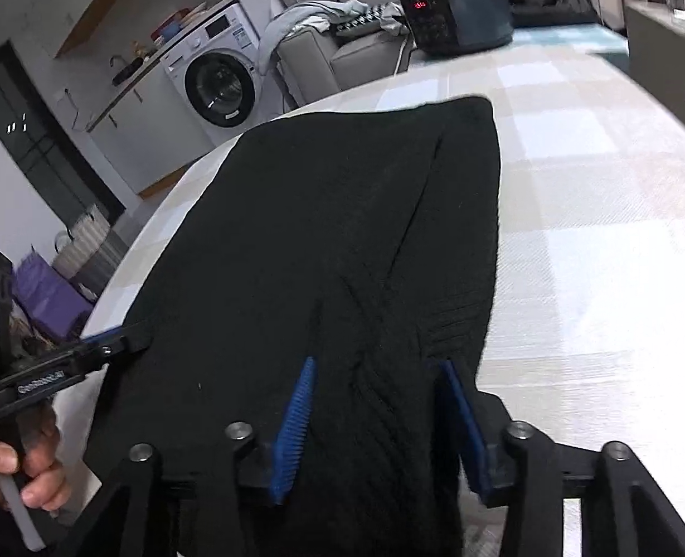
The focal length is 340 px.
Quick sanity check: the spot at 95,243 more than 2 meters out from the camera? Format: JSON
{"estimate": false}
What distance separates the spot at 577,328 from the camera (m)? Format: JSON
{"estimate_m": 0.109}
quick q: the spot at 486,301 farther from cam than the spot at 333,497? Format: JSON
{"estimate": true}
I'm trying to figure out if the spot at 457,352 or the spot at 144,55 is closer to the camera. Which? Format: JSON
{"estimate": "spot at 457,352"}
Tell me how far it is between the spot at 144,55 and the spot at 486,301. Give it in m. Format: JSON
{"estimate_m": 2.955}
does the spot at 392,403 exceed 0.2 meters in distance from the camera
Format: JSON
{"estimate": false}
